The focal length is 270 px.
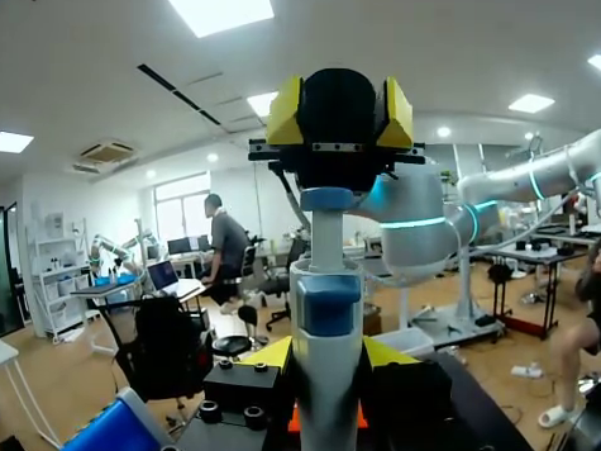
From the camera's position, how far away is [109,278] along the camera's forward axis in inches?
104.65

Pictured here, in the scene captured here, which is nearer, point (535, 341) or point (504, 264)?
point (535, 341)

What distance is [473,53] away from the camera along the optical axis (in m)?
1.82

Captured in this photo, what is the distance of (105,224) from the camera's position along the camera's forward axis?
4.36m

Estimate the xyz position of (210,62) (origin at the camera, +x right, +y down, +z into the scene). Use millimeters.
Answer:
(-816, -1427, 1957)

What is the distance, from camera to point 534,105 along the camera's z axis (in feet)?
8.61

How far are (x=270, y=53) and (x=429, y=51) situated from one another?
1.48 m

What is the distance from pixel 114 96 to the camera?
6.444ft

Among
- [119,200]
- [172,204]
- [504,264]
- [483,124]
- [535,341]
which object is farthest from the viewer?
[172,204]

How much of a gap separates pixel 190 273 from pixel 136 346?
4.44 metres

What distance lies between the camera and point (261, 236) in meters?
5.36

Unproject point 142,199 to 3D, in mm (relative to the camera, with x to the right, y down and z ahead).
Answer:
(-3850, -662, 5700)

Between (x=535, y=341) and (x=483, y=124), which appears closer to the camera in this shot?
(x=535, y=341)

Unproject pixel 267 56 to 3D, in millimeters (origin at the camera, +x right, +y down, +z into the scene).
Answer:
(-322, -1498, 2036)

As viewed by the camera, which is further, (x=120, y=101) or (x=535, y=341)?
(x=120, y=101)

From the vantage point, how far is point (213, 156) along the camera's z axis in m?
4.52

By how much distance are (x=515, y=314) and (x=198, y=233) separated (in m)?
5.86

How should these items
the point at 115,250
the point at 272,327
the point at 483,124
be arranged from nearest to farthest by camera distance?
the point at 115,250, the point at 272,327, the point at 483,124

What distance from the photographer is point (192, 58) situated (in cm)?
182.7

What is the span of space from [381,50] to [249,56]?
46.61 inches

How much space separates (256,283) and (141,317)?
2.35m

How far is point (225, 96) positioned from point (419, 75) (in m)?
2.16

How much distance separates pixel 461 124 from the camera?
378.5 cm
